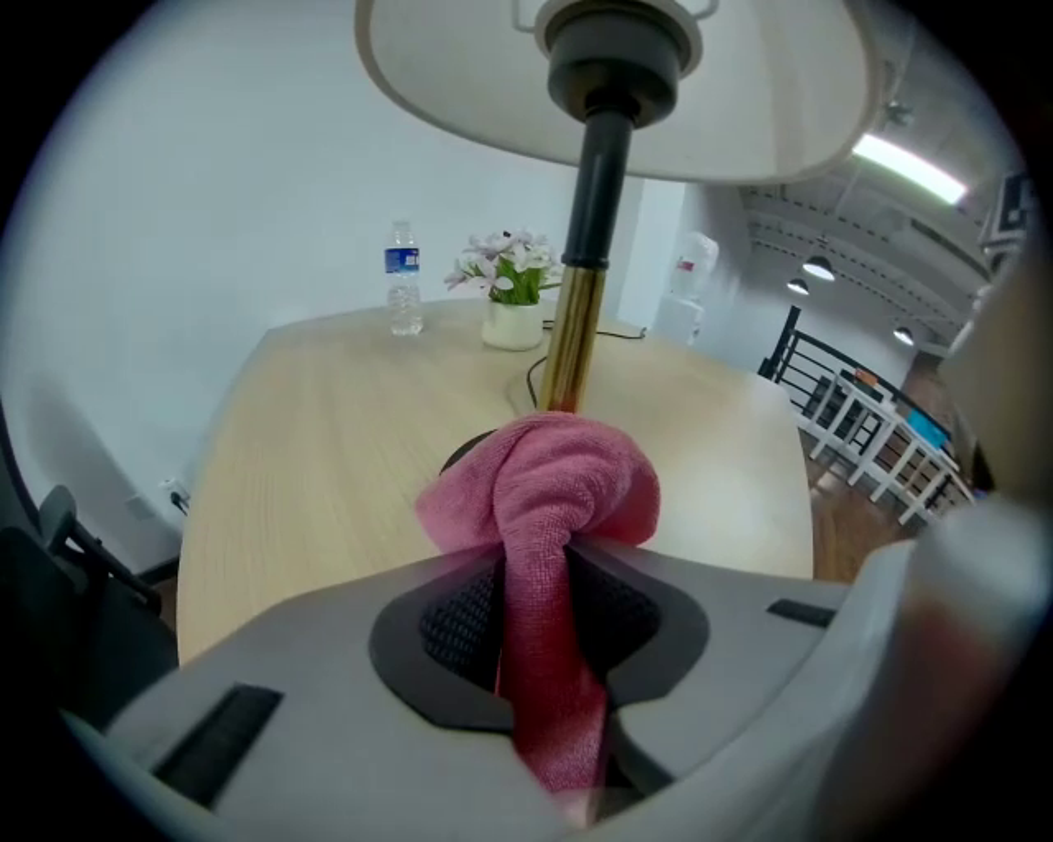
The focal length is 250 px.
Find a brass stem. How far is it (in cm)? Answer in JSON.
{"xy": [583, 285], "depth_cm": 8.3}
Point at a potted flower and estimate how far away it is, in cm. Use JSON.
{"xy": [510, 267], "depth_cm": 34.0}
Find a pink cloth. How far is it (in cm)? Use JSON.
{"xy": [550, 477], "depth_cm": 9.9}
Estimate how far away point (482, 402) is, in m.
0.271
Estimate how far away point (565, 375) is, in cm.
10.4
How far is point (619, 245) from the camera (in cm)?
101.9
